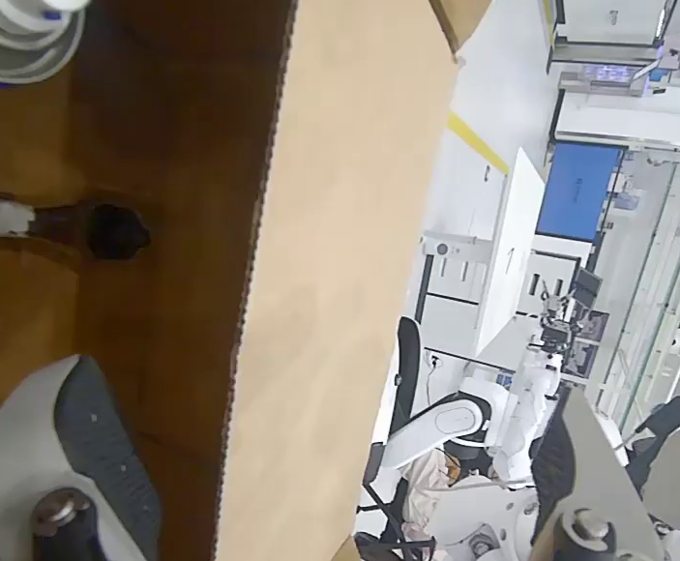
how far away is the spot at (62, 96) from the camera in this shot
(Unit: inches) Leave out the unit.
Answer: 8.7
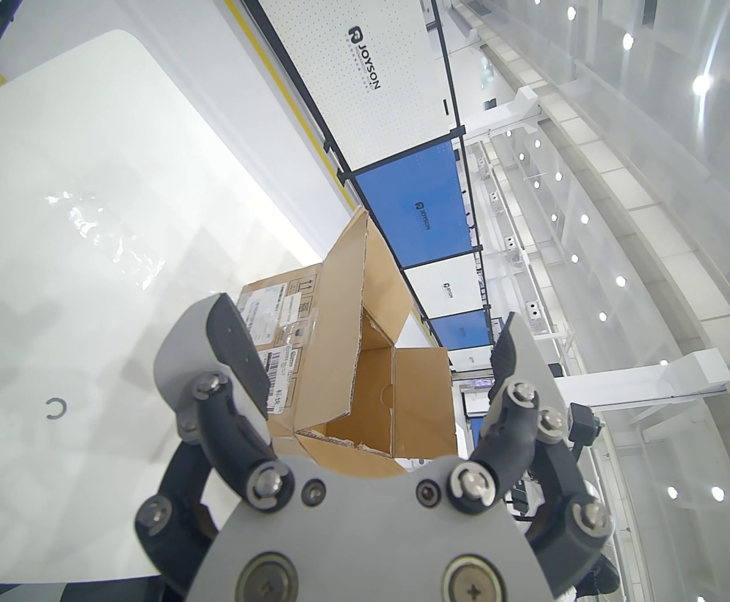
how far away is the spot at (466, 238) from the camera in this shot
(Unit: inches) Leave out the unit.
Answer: 124.5
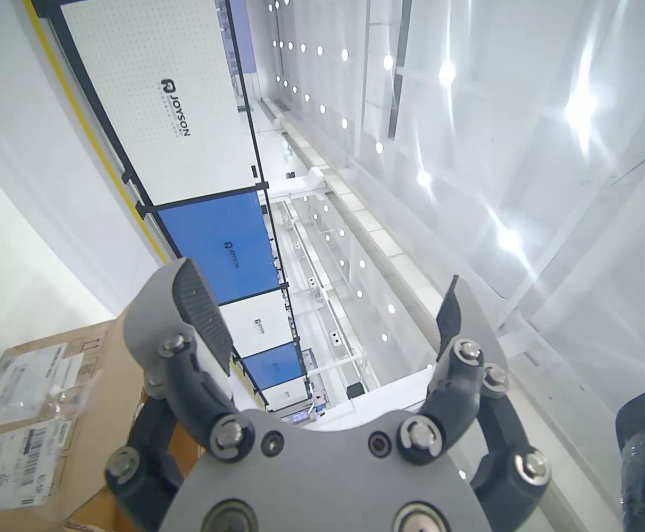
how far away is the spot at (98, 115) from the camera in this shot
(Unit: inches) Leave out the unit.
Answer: 69.0
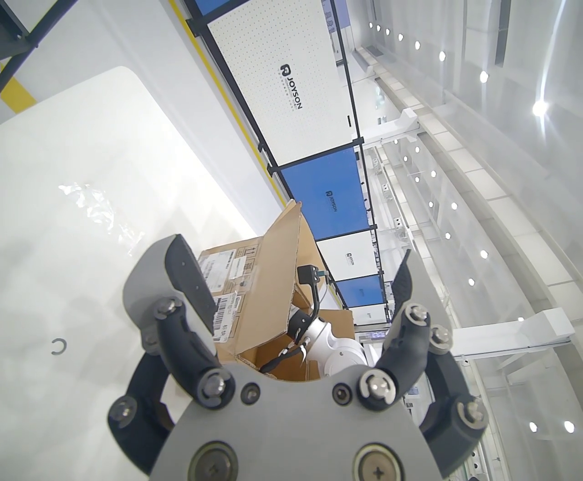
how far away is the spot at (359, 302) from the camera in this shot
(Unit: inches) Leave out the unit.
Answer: 206.0
